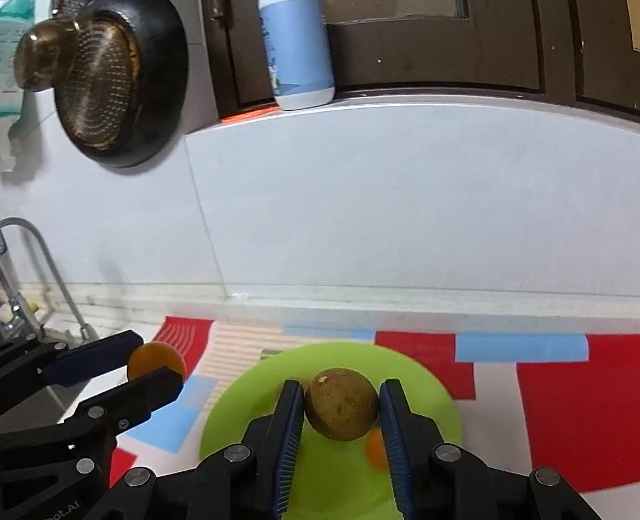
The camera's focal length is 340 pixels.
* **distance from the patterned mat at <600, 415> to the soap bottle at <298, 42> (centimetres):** 43.5
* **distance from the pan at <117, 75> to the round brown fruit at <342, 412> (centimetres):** 34.8
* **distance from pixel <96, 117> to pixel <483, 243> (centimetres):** 42.0
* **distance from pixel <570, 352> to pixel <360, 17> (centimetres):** 41.3
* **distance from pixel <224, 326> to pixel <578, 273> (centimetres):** 40.8
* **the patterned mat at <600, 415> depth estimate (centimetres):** 20.5
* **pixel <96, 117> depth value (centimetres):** 28.4
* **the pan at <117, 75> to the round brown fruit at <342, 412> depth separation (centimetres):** 15.2
